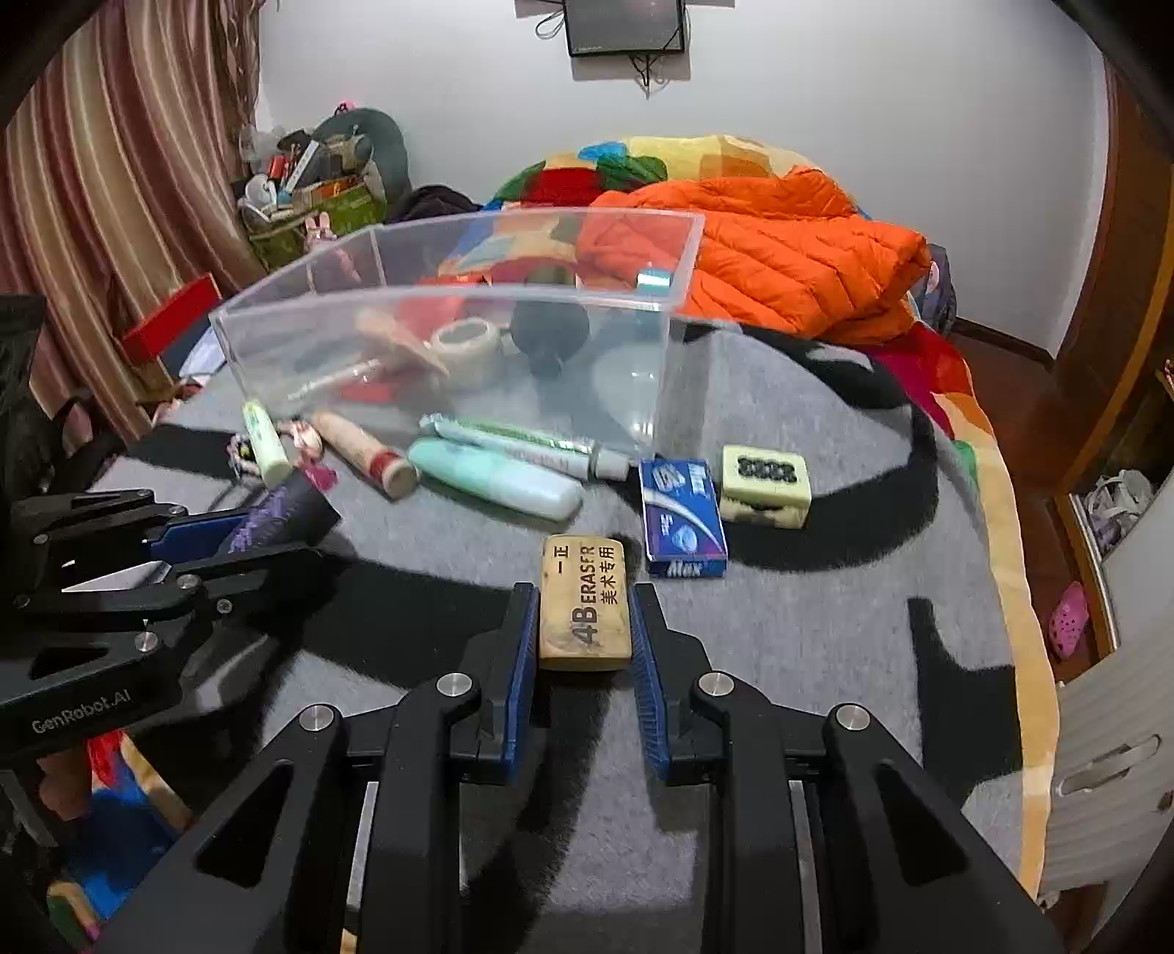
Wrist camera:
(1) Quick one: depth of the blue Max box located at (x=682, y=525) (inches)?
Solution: 5.9 in
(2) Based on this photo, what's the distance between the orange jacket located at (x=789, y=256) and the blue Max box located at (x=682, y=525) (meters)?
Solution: 0.413 m
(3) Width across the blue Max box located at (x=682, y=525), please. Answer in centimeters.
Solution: 2.6 cm
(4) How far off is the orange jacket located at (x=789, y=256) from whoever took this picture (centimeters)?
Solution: 40.5 cm
